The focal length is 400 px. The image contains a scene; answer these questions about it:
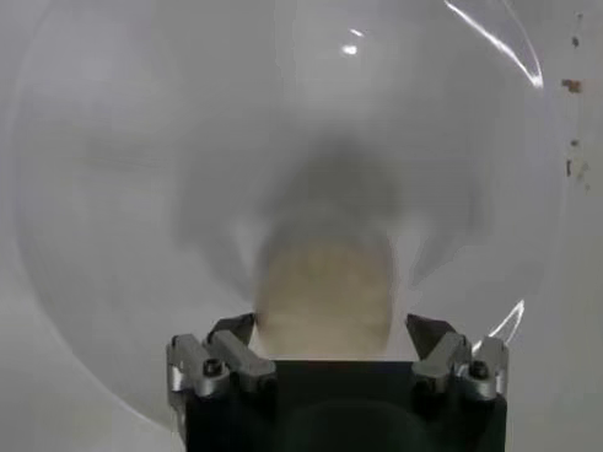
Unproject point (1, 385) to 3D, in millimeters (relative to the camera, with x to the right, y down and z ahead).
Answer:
(-176, 93, 238)

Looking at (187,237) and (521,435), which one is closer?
(187,237)

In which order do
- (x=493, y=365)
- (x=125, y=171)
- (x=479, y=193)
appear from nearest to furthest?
1. (x=493, y=365)
2. (x=125, y=171)
3. (x=479, y=193)

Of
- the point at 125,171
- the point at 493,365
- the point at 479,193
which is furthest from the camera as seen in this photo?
the point at 479,193

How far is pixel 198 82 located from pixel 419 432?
0.21 metres

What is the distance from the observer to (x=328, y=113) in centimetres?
24.5

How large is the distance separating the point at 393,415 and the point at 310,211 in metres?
0.14

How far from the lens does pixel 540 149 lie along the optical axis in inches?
9.82

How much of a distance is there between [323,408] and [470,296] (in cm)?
16.6

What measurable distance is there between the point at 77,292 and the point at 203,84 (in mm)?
139

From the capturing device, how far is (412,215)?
256mm

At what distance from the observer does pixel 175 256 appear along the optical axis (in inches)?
9.61

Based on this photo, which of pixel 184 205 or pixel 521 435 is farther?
pixel 521 435

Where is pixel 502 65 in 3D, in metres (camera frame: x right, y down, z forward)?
(0.124, -0.098, 0.242)

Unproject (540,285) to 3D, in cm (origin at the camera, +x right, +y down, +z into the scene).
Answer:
(16.1, 4.0, 26.4)

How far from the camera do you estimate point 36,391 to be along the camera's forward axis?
0.24 metres

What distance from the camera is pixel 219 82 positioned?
24.0 cm

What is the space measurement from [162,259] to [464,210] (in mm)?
191

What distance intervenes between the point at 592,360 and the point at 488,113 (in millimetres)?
188

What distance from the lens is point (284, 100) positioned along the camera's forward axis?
0.792 feet

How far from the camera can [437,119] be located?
25.1 centimetres

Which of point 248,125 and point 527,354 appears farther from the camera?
point 527,354

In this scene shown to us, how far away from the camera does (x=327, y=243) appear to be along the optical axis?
0.827 ft
